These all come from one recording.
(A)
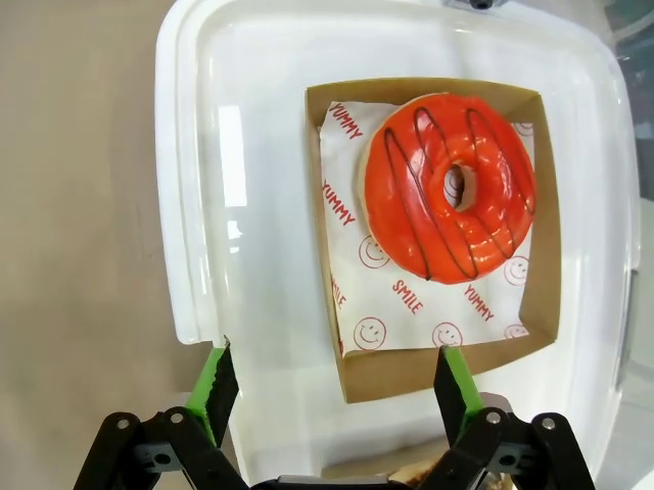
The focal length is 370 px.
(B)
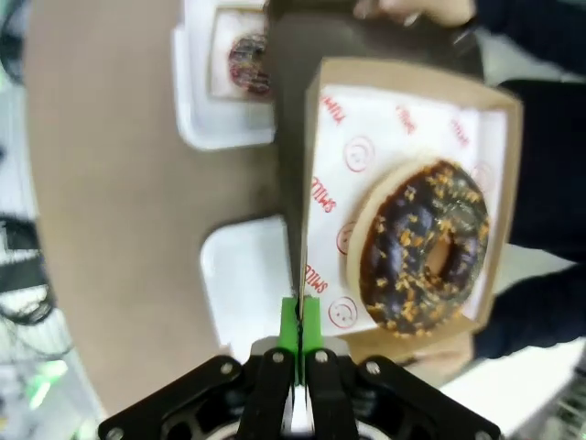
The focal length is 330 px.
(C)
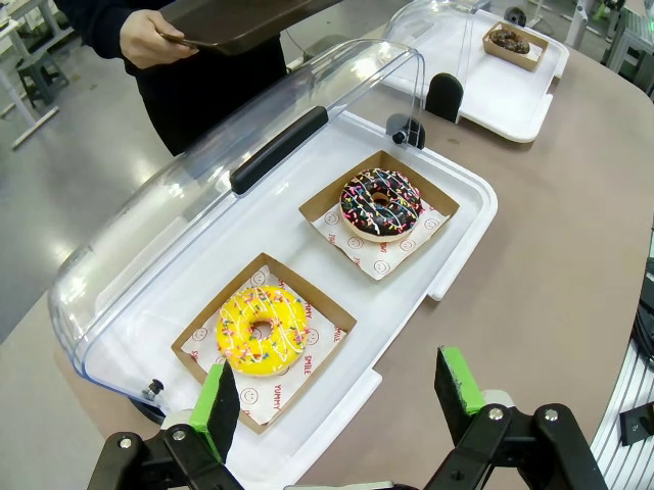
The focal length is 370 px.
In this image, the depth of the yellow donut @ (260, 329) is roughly 0.357 m.
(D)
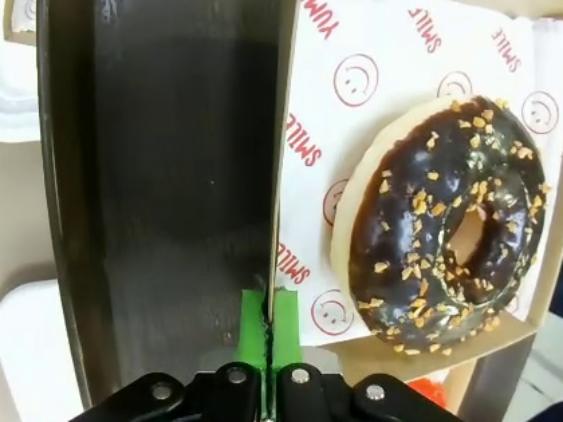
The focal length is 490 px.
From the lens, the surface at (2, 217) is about 0.326 m away.
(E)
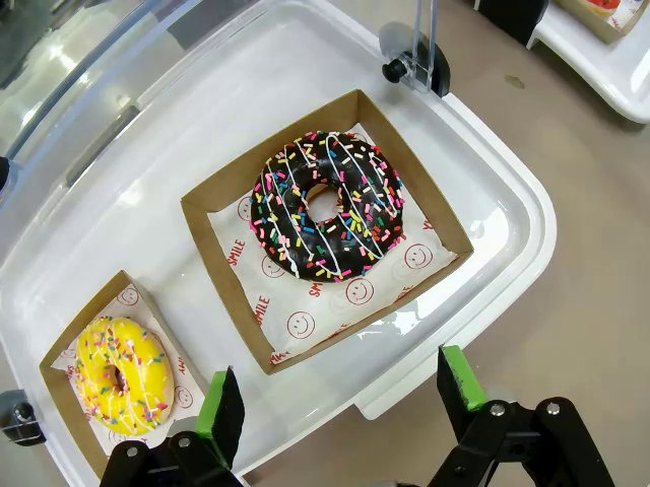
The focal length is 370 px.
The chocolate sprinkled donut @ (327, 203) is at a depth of 0.243 m.
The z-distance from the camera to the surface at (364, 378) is 0.221 m.
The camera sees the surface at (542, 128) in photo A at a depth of 0.170 m.
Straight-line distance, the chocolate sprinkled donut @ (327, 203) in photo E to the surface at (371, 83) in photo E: 0.101 m.
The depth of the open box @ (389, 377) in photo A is 0.181 m.
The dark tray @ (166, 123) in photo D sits 0.162 m from the camera.
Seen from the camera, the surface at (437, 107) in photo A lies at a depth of 0.152 m.
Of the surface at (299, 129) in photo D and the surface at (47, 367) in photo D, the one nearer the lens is the surface at (299, 129) in photo D.
